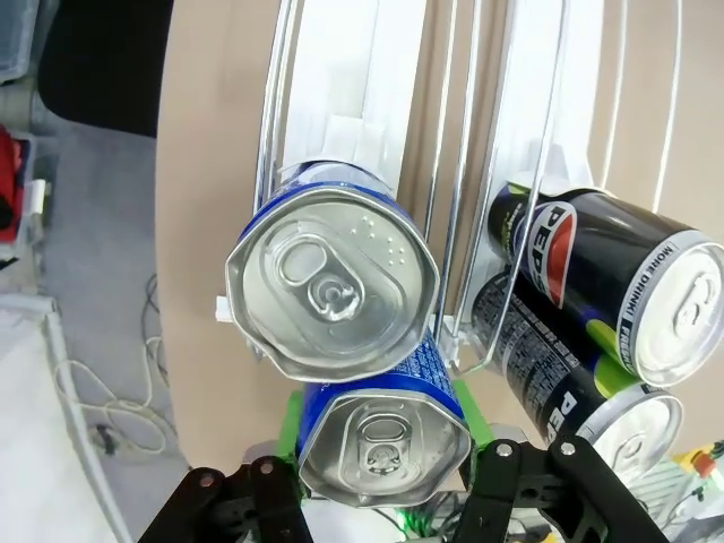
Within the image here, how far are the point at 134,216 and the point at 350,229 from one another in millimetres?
1229

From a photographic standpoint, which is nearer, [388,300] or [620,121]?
[388,300]

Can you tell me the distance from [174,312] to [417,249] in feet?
0.675

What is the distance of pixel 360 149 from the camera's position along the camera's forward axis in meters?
0.207

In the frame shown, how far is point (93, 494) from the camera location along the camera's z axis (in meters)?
1.366

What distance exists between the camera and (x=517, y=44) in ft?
0.648

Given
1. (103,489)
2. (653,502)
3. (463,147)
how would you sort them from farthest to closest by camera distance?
(103,489), (653,502), (463,147)

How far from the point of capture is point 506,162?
0.734ft

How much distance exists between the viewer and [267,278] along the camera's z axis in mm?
91

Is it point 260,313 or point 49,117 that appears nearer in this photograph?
point 260,313

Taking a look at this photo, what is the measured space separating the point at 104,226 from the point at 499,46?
1.255 m

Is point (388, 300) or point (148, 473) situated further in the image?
point (148, 473)

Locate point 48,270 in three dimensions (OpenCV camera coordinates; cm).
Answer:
(-109.9, -7.6, 109.2)

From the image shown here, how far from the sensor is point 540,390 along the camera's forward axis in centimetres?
16.3

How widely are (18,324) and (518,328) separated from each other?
1.616 metres

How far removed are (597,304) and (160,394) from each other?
4.850ft

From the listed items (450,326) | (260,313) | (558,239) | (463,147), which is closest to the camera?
(260,313)

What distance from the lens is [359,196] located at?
0.088 metres

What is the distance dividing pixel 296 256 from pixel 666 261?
0.356 feet

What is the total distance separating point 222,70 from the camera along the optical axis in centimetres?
19.3

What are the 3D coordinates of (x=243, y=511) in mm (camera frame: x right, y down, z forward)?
(-34, 59, 96)

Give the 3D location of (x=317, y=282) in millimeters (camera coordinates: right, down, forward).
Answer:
(-12, -2, 92)

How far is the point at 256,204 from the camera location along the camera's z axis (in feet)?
0.727
